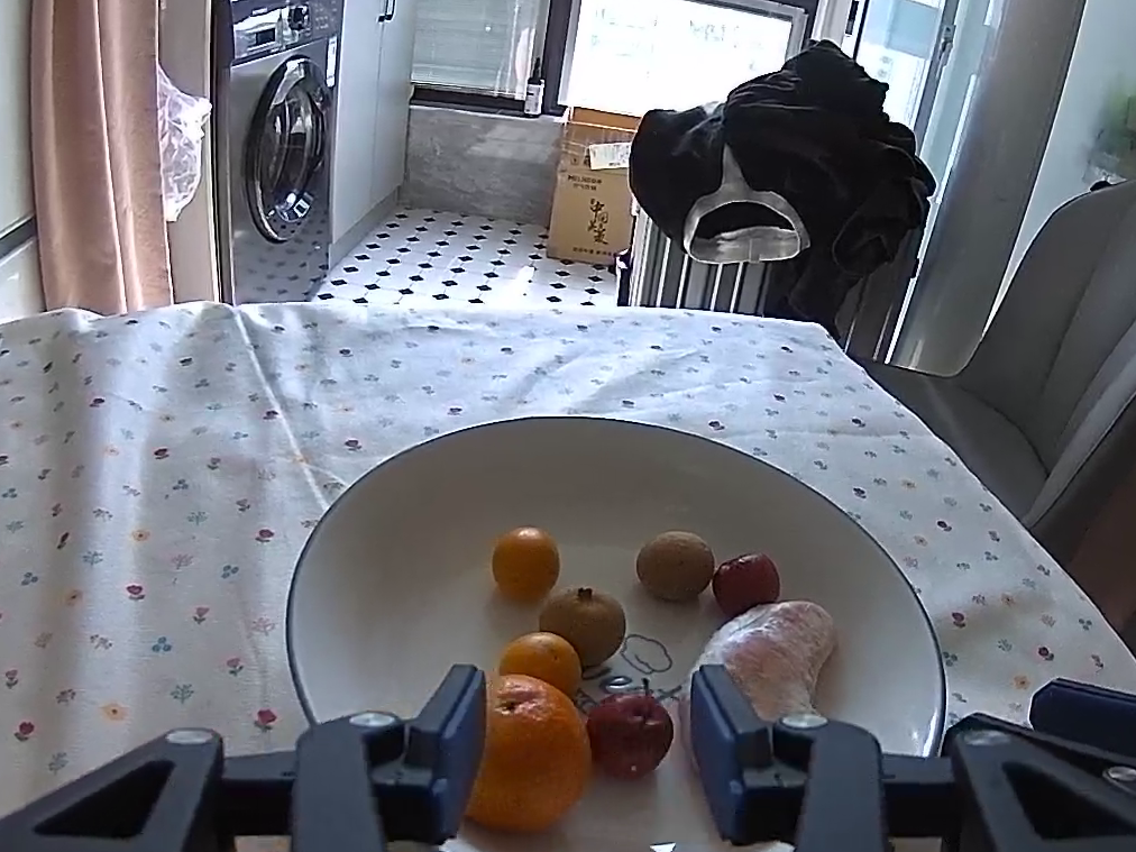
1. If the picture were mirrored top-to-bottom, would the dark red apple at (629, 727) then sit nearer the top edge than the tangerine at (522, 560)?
yes
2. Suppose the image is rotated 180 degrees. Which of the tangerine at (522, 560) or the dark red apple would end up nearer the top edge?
the dark red apple
